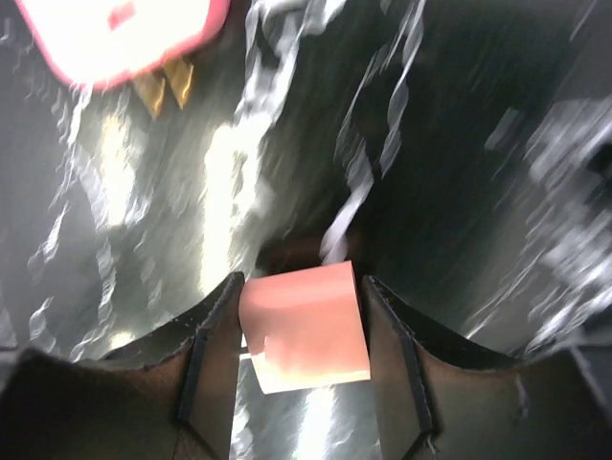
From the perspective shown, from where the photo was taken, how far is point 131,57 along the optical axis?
0.13 m

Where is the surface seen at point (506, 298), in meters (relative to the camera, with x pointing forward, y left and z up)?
(0.142, -0.077, -0.026)

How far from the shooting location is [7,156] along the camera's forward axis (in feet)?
0.55

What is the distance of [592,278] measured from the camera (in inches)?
5.25

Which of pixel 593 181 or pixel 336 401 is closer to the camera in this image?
pixel 593 181

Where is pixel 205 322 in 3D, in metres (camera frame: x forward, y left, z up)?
(0.096, 0.026, -0.024)

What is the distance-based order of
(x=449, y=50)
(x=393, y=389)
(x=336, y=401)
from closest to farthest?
1. (x=393, y=389)
2. (x=449, y=50)
3. (x=336, y=401)

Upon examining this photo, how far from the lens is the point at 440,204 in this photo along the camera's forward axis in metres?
0.14

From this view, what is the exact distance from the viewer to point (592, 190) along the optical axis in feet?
0.41

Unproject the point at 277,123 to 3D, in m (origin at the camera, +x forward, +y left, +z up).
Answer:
(0.138, 0.010, 0.039)

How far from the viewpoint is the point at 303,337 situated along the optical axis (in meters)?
0.14

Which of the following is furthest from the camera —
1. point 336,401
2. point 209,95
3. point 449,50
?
point 336,401

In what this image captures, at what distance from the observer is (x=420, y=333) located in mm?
86

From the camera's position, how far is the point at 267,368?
143 mm

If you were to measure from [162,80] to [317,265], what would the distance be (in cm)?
9.3

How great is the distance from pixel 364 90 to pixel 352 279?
2.62 inches

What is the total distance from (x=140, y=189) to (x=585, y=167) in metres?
0.17

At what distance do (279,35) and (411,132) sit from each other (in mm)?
56

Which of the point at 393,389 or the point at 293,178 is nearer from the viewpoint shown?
the point at 393,389

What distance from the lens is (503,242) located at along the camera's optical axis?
0.445 feet

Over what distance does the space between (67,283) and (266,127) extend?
130 mm

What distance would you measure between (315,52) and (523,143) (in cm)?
7.6
